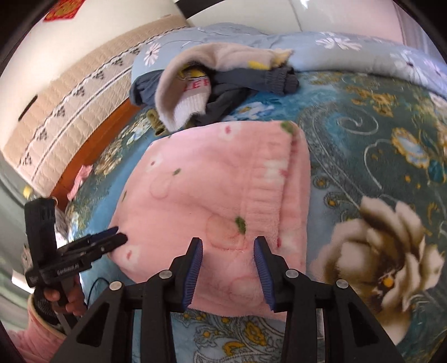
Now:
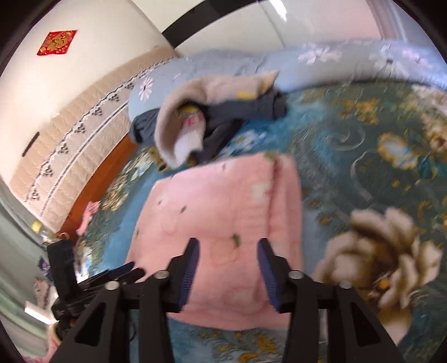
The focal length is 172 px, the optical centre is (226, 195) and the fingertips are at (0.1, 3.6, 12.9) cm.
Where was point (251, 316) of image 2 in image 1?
[244, 305]
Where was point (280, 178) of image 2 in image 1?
[296, 154]
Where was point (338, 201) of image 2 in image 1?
[347, 185]
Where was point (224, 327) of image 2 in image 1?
[211, 311]
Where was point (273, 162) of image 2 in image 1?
[290, 135]
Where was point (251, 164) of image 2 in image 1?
[264, 132]
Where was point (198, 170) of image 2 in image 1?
[198, 130]
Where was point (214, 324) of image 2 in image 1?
[201, 307]
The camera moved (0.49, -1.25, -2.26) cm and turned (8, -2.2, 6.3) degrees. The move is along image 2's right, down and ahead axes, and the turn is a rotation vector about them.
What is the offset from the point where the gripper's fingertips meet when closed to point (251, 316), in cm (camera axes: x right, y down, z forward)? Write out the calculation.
In image 1: (244, 305)
Lens distortion: too large to triangulate
Depth ≈ 12.8 cm
Right of the camera ≈ 2.3 cm
Down from the camera ≈ 11.1 cm
Offset = (right, down, depth) - fingertips = (2.3, 11.1, 12.8) - (0.1, 3.6, 12.9) = (2.2, 7.5, -0.1) cm
Between the fingers? no
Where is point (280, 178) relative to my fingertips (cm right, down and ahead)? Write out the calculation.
In image 1: (296, 154)
Lens distortion: too large to triangulate
Depth ≈ 18.3 cm
Right of the camera ≈ 6.1 cm
Down from the camera ≈ -1.9 cm
Offset = (right, down, depth) - fingertips = (6.1, -1.9, 18.3) - (0.1, 3.6, 12.9) = (6.0, -5.5, 5.4) cm
Between the fingers? no
